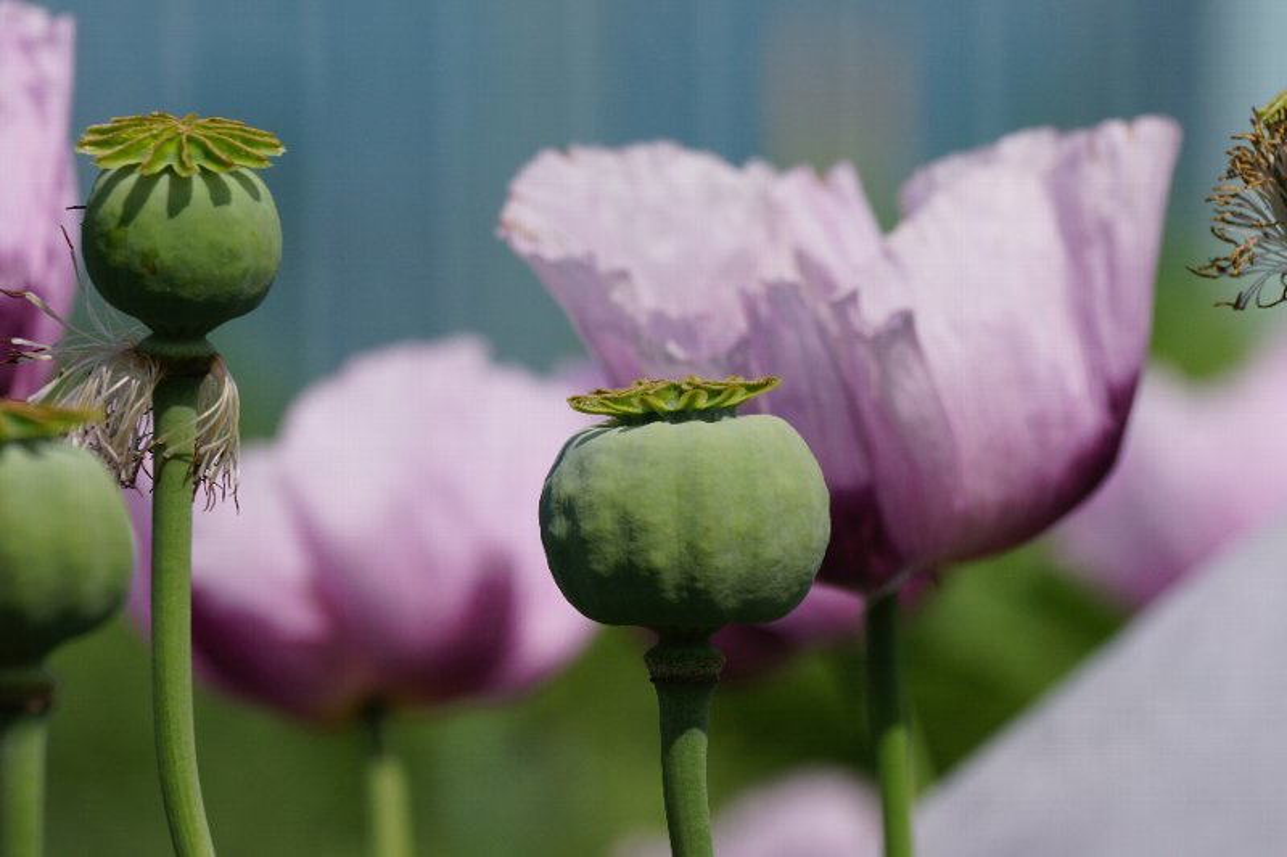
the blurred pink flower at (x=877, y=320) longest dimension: 107 millimeters
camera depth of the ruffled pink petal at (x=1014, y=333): 549 millimeters
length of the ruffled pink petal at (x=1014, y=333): 79 millimeters
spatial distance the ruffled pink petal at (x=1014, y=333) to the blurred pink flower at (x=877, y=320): 25 millimeters
